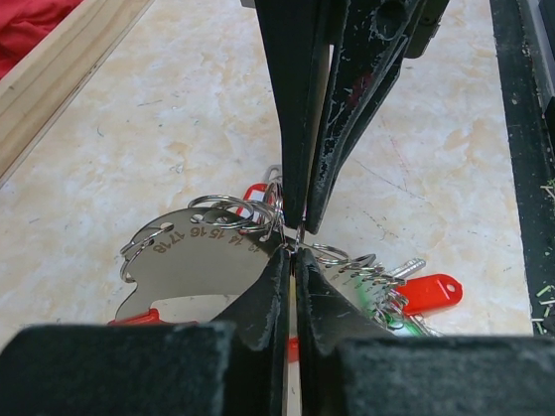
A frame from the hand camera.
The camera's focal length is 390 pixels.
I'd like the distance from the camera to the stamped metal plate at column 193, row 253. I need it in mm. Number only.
146
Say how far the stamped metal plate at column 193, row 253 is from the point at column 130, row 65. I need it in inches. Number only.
14.2
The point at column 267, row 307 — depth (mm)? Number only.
90
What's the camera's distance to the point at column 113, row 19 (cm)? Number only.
45.1
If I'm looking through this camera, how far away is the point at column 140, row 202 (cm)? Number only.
31.1
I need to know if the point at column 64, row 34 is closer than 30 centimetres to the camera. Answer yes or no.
no
